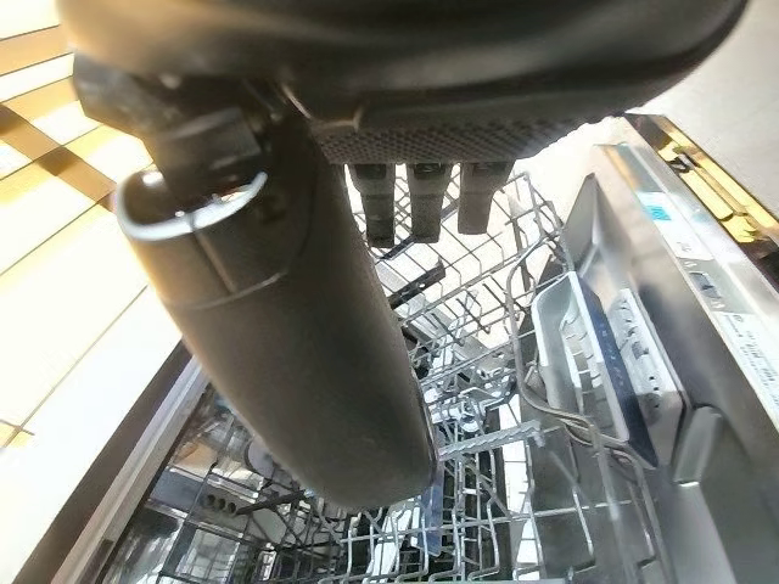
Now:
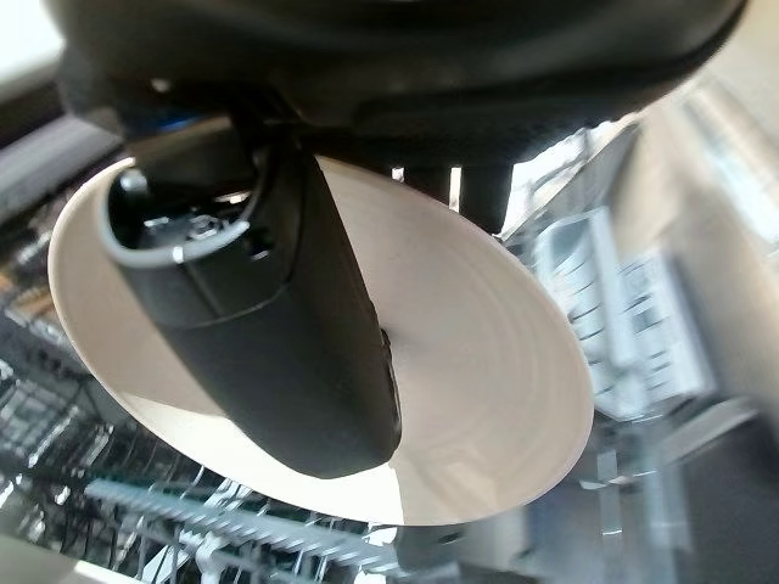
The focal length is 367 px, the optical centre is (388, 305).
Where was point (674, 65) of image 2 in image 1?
on the gripper
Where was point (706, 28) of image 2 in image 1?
on the gripper
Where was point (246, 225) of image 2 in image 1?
moved
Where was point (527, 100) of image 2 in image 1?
on the gripper
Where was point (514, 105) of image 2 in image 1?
on the gripper
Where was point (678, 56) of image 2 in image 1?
on the gripper
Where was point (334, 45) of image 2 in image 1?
on the gripper
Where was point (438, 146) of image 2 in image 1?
on the gripper
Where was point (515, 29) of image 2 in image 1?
on the gripper
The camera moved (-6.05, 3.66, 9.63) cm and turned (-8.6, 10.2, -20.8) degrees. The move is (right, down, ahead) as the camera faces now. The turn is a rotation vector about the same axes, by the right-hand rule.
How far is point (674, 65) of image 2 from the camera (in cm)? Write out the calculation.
Match in image 1: it moves with the camera, so can't triangulate
Depth by eye ≈ 4.6 cm
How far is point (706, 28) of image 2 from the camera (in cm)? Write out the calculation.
Match in image 1: it moves with the camera, so can't triangulate
Depth by eye ≈ 4.2 cm
